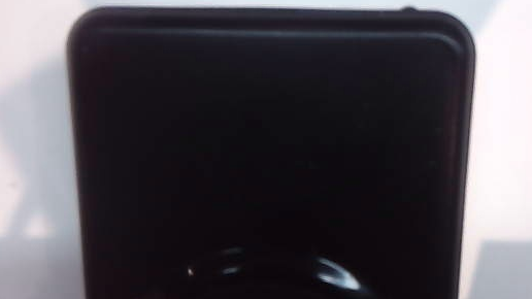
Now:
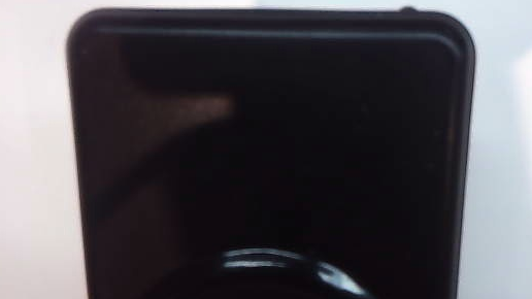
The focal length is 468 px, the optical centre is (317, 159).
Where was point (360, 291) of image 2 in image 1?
moved
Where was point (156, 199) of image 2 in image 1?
moved
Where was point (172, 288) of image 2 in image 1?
on the gripper
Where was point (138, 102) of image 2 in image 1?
moved
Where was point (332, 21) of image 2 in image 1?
on the gripper
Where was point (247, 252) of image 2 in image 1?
moved
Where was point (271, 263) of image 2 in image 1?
moved
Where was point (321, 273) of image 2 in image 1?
moved
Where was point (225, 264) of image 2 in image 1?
moved
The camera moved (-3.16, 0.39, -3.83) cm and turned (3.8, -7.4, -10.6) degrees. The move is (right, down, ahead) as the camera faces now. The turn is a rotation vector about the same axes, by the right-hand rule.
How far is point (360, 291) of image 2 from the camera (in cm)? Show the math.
Match in image 1: it moved, so can't triangulate
Depth ≈ 7.7 cm
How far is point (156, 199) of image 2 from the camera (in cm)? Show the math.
Match in image 1: it moved, so can't triangulate
Depth ≈ 7.8 cm
